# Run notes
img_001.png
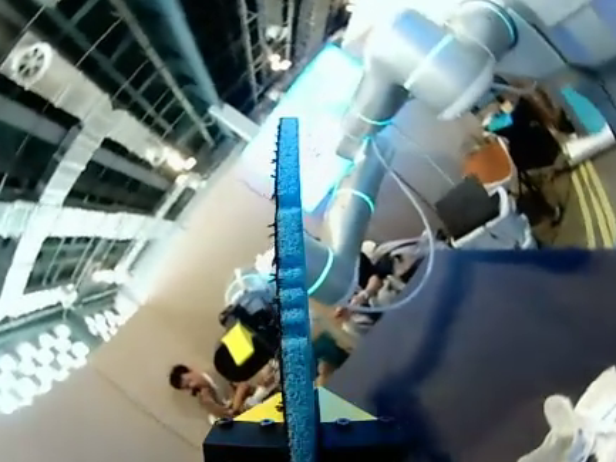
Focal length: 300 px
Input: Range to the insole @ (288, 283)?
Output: About 7 centimeters
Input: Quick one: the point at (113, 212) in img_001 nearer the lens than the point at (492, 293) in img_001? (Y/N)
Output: N
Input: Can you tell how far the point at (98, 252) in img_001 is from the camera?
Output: About 520 centimeters
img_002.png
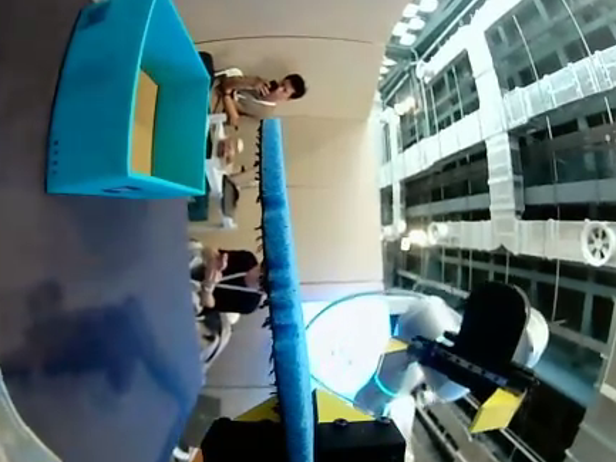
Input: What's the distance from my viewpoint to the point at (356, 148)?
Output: About 259 centimeters
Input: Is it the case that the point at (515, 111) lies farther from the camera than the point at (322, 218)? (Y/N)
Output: Y
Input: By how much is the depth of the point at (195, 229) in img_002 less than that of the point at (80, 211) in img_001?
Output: 157 centimeters
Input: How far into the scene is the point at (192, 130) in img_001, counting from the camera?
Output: About 602 centimeters
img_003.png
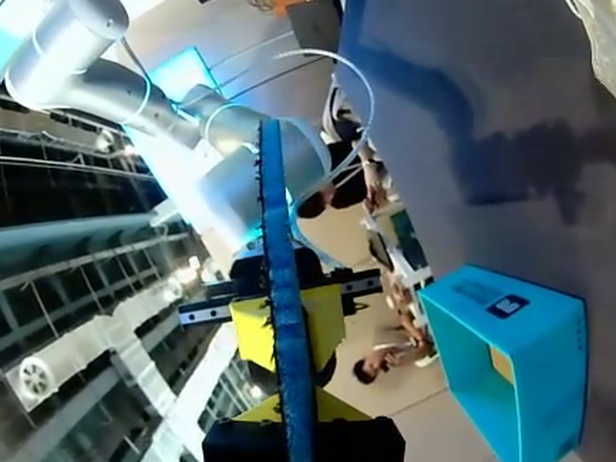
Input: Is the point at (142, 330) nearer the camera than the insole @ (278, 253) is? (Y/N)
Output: N
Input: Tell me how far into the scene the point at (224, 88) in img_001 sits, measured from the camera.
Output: About 581 centimeters
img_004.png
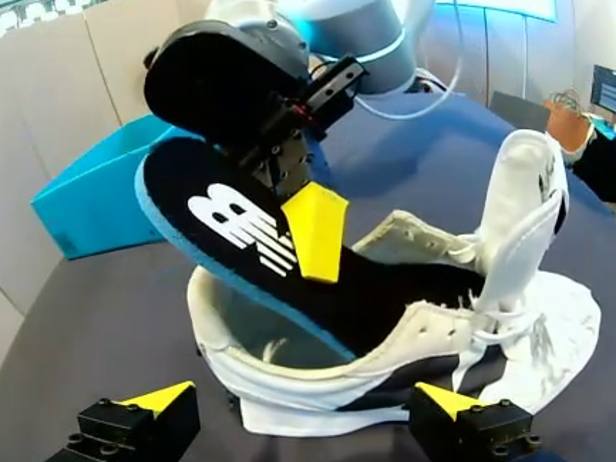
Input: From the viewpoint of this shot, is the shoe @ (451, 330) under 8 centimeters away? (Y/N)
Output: N
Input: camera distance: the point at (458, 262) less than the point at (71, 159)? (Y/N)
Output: Y
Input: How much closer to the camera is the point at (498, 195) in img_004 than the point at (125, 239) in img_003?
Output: 495 centimeters
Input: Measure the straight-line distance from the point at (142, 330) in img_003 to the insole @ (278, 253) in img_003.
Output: About 521 centimeters
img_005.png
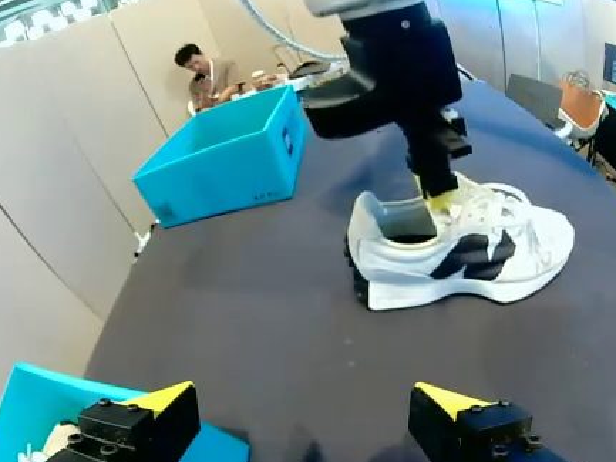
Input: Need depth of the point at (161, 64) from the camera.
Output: About 206 centimeters
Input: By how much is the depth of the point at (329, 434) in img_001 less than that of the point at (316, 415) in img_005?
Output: 18 centimeters
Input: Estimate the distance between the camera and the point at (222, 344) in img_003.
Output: About 547 centimeters
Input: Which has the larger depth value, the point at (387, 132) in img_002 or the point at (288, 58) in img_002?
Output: The point at (387, 132) in img_002
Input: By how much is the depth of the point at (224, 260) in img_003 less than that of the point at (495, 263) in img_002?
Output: 201 centimeters
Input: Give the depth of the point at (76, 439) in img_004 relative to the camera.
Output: About 4 centimeters
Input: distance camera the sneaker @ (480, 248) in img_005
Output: About 26 centimeters
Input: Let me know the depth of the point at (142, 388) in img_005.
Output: About 31 centimeters
